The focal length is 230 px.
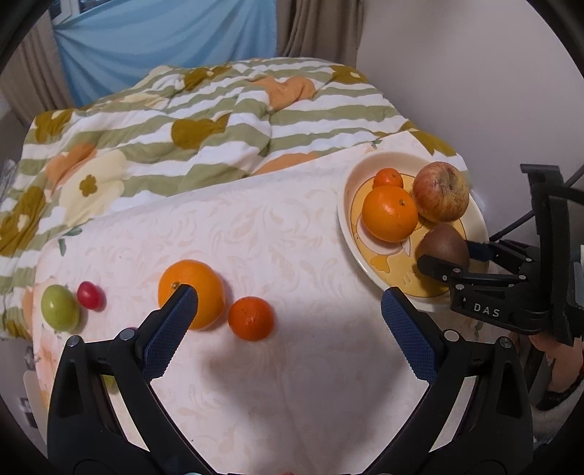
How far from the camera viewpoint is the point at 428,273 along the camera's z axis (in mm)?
178

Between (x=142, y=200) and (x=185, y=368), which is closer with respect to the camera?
(x=185, y=368)

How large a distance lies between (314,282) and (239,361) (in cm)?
9.9

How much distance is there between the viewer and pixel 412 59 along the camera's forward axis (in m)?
0.653

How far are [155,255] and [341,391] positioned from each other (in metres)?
0.224

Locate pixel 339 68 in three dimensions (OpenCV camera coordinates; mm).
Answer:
(229, -725, 850)

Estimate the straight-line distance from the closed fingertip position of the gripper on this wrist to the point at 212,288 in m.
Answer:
0.068

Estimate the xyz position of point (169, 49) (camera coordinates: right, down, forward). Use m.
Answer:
(-0.688, -0.983, 0.839)

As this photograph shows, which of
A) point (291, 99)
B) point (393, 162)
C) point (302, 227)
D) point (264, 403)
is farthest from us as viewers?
point (291, 99)

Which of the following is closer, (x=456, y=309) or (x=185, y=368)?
(x=456, y=309)

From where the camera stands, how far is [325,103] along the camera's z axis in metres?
0.688

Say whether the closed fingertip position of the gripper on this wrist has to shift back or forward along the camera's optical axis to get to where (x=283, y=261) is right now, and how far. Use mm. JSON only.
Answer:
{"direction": "forward", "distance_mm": 82}

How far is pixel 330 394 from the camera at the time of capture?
5.88 inches

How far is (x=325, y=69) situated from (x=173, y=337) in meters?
1.033

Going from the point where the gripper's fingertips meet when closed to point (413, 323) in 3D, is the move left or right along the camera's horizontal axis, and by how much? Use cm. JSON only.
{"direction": "right", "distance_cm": 5.0}

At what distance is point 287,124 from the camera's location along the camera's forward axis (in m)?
0.633

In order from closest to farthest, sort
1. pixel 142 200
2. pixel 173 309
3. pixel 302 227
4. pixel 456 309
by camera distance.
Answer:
pixel 173 309 < pixel 456 309 < pixel 302 227 < pixel 142 200

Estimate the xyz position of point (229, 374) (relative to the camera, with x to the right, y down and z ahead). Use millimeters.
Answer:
(-53, 129, 155)

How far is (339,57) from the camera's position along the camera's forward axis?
1070mm

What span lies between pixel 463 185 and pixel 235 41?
1373 mm

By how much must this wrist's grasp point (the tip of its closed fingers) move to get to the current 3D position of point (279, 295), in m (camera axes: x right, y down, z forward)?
(-0.010, 0.029, 0.064)

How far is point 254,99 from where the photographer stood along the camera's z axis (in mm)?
588

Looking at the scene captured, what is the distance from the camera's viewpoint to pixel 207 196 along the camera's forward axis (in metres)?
0.249

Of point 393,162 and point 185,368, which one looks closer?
point 185,368

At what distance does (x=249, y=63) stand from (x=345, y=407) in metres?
1.190

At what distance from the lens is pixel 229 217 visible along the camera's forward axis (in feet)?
0.767

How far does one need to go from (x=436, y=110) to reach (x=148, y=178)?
3.307ft
